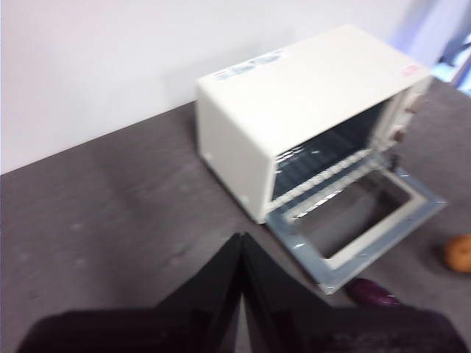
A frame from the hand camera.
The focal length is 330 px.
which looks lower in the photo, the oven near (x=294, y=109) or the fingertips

The fingertips.

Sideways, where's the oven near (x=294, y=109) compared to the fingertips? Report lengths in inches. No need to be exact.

Right by 3 in.

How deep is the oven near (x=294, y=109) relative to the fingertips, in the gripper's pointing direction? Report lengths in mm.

About 396 mm.

